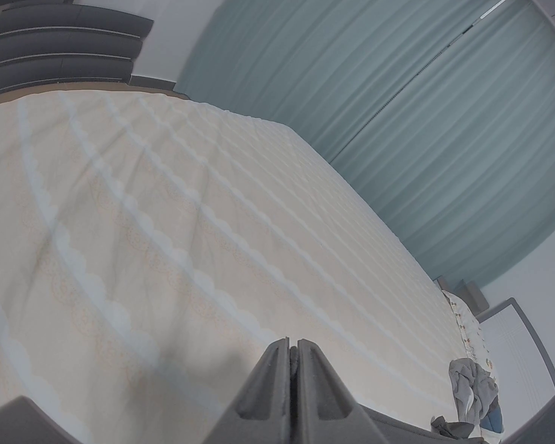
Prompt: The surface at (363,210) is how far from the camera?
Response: 82.8 cm.

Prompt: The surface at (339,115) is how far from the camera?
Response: 115.8 cm.

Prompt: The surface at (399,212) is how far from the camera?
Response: 119.3 cm.

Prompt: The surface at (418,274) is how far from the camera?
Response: 79.9 cm.

